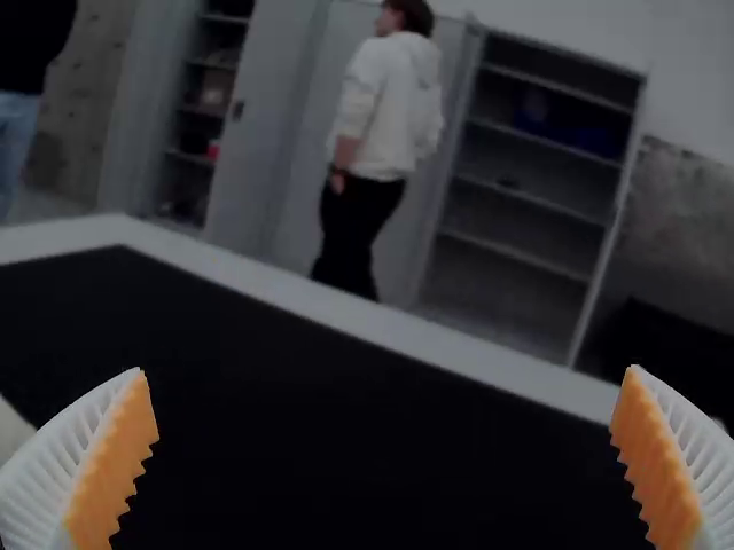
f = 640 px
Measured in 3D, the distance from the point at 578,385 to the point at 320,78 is 3.15 m.
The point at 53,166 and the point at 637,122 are 4.39 m apart.
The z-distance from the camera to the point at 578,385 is 1.03 m.
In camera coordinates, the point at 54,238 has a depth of 1.01 m.
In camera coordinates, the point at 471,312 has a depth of 4.01 m.
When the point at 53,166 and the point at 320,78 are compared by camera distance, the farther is the point at 53,166.
